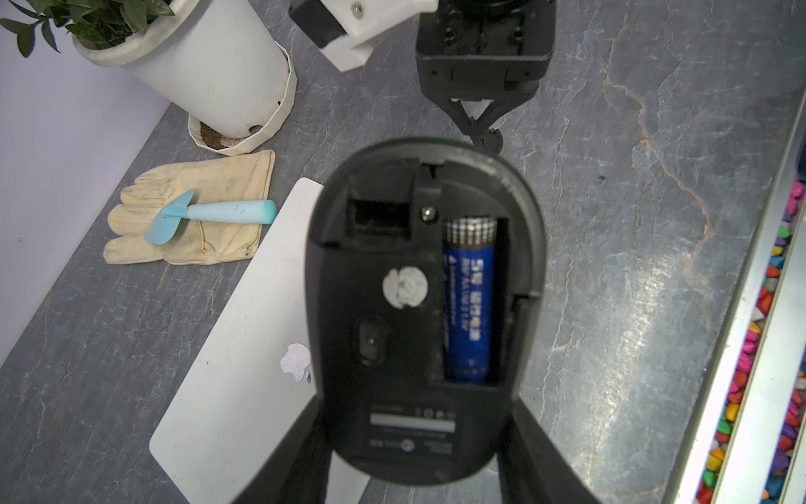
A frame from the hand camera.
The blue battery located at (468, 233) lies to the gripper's right.
